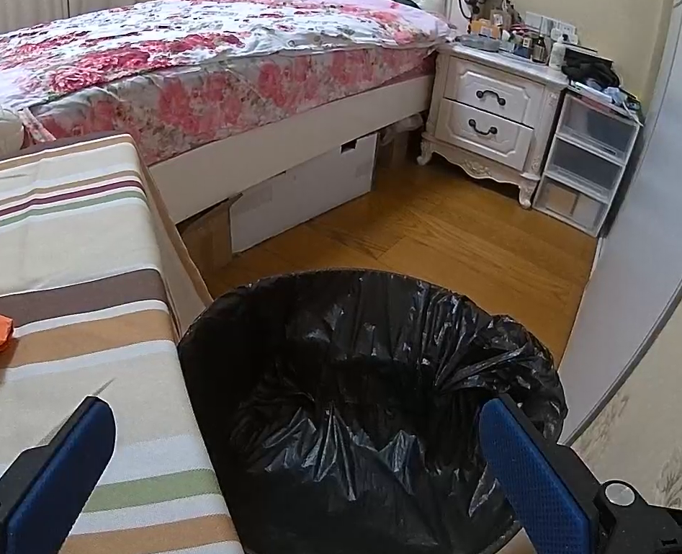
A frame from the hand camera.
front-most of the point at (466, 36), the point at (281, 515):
The point at (281, 515).
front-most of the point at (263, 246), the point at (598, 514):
The point at (598, 514).
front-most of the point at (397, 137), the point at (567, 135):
The point at (567, 135).
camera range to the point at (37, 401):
0.17 m.
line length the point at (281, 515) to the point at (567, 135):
1.73 m.
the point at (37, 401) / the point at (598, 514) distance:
0.22 m.
